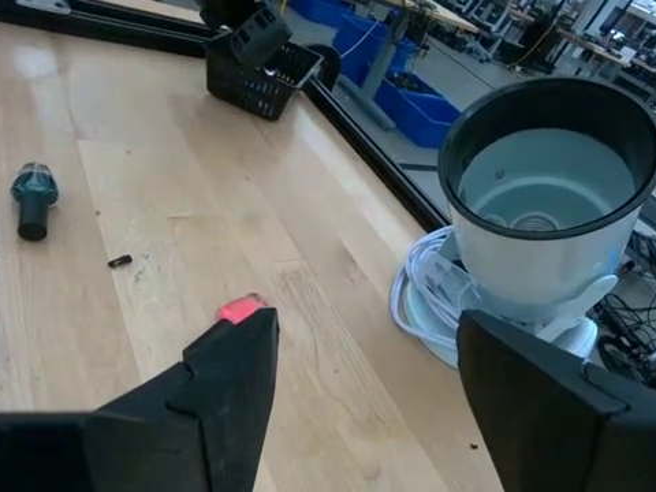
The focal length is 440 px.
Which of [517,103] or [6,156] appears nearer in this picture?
[517,103]

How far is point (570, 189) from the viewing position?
30.6 centimetres

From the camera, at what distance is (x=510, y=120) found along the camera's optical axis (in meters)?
0.281

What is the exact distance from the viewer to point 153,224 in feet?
1.035

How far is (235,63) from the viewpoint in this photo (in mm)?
458

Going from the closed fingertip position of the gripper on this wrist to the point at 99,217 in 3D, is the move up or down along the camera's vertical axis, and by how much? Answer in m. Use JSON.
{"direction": "up", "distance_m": 0.038}

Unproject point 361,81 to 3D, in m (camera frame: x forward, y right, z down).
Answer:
(3.277, 0.246, -1.220)

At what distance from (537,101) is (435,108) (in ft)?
10.097

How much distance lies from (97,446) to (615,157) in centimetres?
29.7

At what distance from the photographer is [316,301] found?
1.058 ft

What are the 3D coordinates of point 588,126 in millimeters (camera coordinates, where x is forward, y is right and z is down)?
(264, 155, -71)

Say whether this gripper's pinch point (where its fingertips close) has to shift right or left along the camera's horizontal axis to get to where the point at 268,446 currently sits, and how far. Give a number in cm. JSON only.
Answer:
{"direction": "left", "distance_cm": 4.0}

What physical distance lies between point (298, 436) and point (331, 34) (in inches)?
144.73

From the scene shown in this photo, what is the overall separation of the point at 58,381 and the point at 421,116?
2.941 meters

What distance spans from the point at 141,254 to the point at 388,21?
3.047 m

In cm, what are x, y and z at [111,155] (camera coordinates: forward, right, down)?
(35.6, -17.7, -7.4)

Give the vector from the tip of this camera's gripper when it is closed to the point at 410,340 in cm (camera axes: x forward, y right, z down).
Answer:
(22.0, 5.2, 5.2)

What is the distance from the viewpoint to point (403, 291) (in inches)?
13.93

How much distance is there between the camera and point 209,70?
1.548 ft

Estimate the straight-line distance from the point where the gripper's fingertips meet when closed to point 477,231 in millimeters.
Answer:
150

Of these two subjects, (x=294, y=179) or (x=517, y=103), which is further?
(x=294, y=179)

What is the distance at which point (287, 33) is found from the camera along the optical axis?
407 millimetres

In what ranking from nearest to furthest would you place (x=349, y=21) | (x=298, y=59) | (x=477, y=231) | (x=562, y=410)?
(x=562, y=410), (x=477, y=231), (x=298, y=59), (x=349, y=21)

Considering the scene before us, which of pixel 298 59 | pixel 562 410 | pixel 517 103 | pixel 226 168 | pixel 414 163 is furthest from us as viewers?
pixel 414 163

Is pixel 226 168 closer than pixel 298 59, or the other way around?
pixel 226 168

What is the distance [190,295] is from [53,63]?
1.023 feet

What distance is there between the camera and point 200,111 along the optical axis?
0.466 meters
